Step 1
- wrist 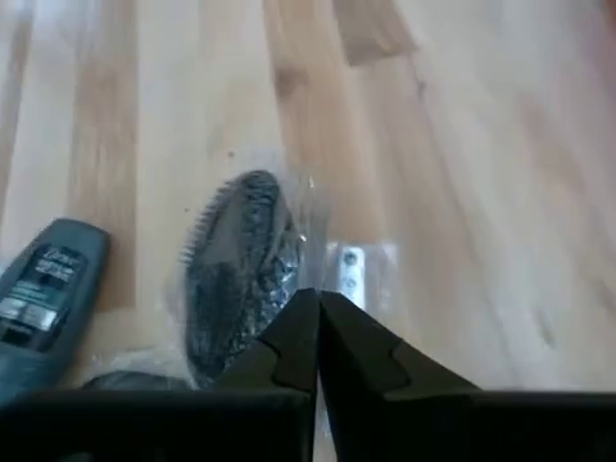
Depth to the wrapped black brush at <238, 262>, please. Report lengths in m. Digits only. 0.187
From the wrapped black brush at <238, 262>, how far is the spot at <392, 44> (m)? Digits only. 0.154
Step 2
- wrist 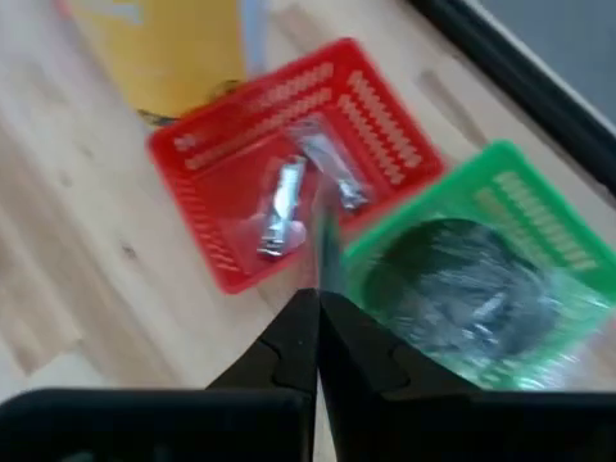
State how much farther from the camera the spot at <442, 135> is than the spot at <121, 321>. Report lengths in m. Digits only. 0.051
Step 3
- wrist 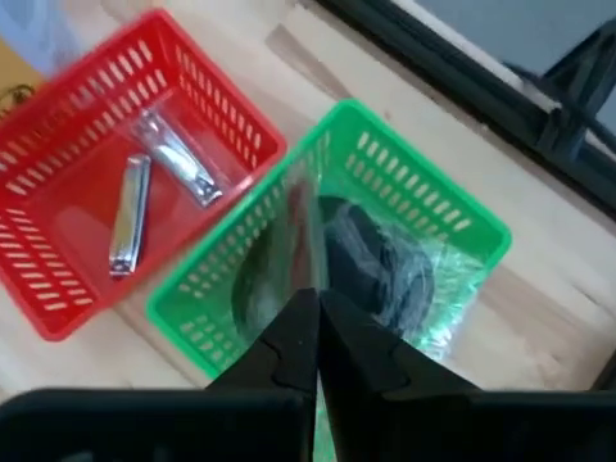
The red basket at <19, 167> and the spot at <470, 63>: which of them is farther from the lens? spot at <470, 63>
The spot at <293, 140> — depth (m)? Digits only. 0.276
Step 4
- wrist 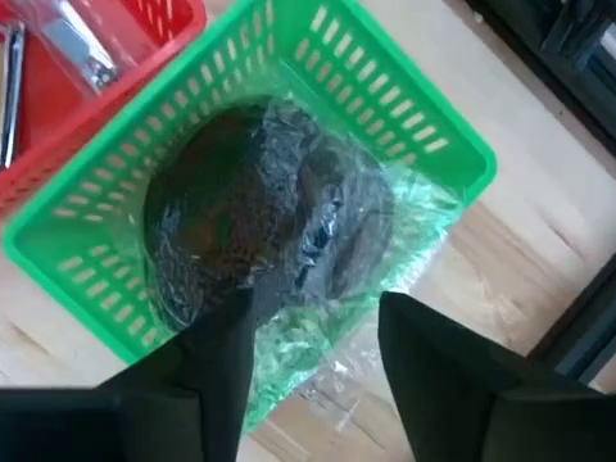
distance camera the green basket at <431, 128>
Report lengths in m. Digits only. 0.172
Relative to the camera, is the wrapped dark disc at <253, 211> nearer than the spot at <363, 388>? yes
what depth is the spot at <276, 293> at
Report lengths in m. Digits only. 0.148
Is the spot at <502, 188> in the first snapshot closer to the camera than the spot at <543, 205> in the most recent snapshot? yes
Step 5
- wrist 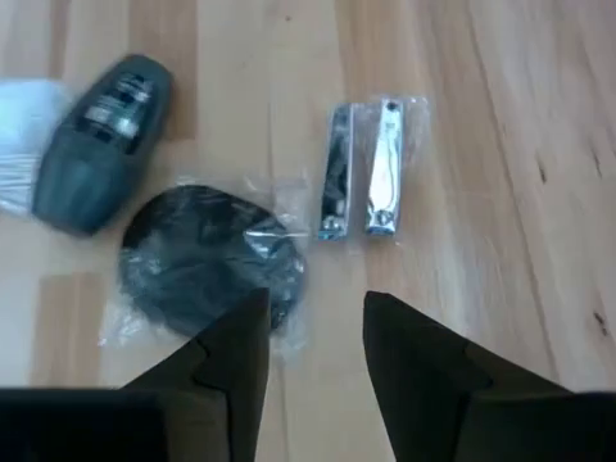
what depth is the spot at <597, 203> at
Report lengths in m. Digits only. 0.213
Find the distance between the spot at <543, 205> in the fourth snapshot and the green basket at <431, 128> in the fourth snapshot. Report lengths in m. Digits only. 0.100
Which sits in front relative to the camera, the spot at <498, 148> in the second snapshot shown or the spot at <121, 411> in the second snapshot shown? spot at <121, 411> in the second snapshot shown
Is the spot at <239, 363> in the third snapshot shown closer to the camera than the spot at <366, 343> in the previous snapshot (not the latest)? yes
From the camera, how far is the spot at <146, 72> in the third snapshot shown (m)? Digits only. 0.248
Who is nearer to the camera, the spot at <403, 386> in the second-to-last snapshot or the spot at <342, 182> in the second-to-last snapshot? spot at <403, 386> in the second-to-last snapshot
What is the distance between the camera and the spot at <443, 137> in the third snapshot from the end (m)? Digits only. 0.282
